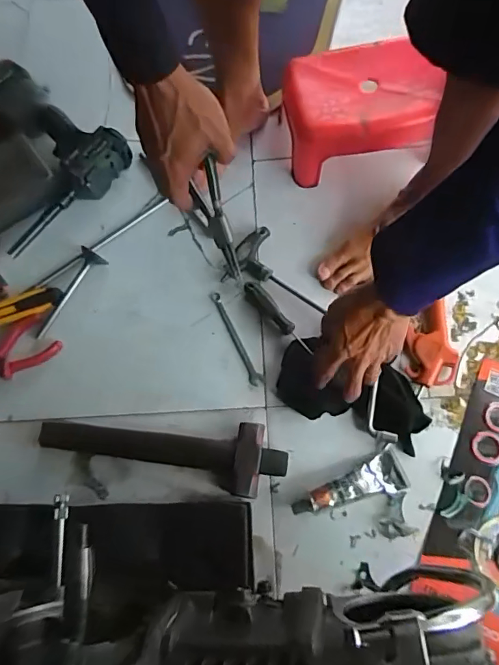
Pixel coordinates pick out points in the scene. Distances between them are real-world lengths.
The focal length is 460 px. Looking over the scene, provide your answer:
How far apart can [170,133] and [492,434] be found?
520 millimetres

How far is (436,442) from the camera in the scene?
581 millimetres

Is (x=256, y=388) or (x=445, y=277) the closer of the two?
(x=445, y=277)

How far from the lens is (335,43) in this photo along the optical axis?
0.812 meters

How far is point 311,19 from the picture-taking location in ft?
2.920

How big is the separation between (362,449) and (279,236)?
1.102 feet

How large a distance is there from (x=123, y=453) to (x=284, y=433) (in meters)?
0.216

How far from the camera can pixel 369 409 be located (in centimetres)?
58.3

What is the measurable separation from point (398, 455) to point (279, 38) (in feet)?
2.646

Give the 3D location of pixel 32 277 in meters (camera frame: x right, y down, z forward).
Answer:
(-0.325, -0.082, 0.681)

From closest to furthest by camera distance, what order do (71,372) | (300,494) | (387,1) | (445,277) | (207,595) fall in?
(207,595)
(445,277)
(300,494)
(71,372)
(387,1)

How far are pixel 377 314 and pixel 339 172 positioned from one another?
367mm

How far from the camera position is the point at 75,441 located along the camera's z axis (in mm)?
593

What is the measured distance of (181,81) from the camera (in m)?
0.385

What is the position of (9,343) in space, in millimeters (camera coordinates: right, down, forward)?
(-334, 15, 635)

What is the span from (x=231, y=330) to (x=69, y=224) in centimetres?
29.8

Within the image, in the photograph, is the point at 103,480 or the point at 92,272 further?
the point at 92,272

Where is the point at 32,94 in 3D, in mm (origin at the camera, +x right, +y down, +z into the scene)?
(-342, -374, 716)

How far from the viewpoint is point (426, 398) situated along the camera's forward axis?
600 mm

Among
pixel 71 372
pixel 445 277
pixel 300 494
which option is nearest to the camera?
pixel 445 277

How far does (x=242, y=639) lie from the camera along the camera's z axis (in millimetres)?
265

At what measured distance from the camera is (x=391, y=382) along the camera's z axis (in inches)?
23.03
